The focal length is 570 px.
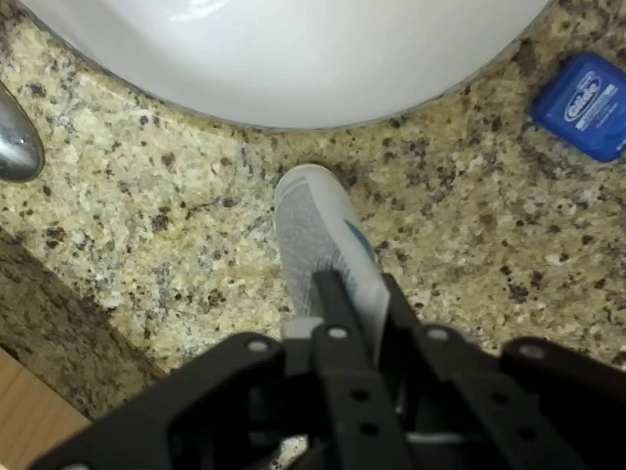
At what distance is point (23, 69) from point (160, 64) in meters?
0.078

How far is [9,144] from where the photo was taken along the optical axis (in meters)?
0.311

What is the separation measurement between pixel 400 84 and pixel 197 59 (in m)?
0.111

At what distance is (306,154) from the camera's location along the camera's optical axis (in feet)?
1.072

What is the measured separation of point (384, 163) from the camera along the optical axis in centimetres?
32.9

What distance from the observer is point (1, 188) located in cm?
33.0

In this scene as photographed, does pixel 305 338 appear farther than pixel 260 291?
No

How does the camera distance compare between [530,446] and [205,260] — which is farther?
[205,260]

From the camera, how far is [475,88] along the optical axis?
1.032 feet

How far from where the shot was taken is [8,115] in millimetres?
307

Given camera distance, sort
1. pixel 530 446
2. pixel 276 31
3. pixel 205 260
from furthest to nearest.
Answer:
pixel 205 260 → pixel 276 31 → pixel 530 446

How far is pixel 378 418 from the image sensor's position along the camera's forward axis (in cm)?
9.2

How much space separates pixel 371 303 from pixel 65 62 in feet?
0.804

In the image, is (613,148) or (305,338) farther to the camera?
(613,148)

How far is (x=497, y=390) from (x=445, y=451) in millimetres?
15

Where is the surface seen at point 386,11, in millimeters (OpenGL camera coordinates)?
(37, 116, -301)

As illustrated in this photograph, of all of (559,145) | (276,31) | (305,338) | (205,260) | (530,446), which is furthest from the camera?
(205,260)

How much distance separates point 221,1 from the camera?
0.298 meters

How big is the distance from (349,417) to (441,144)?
25.6 cm

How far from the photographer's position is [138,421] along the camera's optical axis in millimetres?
92

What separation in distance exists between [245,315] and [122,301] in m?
0.081

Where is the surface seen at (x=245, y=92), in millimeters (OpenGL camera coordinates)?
(-38, 79, -315)

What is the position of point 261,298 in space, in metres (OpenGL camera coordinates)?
(-0.034, -0.041, -0.361)
